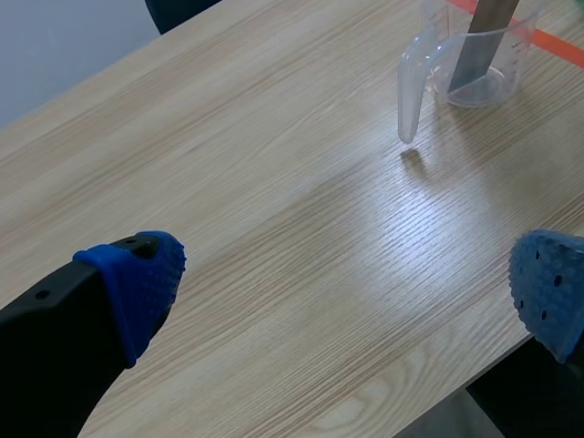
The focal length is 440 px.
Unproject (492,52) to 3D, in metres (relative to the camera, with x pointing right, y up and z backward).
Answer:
(0.156, 0.130, -0.333)

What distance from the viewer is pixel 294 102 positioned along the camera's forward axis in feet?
1.526

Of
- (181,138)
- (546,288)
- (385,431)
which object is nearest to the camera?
(546,288)

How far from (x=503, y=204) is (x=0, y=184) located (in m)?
0.548

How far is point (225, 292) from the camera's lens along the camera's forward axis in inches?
14.05

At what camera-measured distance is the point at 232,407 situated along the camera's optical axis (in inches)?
11.89

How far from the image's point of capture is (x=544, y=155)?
0.343m

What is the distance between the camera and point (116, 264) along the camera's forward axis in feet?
0.295

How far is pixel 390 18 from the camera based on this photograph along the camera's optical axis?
19.75 inches

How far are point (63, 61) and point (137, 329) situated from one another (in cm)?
86.4

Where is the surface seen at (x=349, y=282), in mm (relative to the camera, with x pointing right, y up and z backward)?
(44, -48, -330)

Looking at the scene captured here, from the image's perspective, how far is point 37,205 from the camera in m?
0.489

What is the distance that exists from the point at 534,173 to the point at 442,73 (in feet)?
0.376

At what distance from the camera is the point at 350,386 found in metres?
0.287

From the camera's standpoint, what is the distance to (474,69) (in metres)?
0.352

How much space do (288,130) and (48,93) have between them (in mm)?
541

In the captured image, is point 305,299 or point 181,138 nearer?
point 305,299

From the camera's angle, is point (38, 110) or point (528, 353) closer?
point (528, 353)

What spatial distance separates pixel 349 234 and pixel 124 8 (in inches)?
34.89

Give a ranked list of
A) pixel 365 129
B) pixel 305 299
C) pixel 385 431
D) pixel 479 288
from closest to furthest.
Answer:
pixel 385 431 → pixel 479 288 → pixel 305 299 → pixel 365 129

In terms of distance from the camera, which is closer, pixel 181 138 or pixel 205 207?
pixel 205 207

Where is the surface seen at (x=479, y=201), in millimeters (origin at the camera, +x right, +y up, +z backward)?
(148, 14, -337)

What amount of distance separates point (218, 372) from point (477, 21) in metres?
0.343
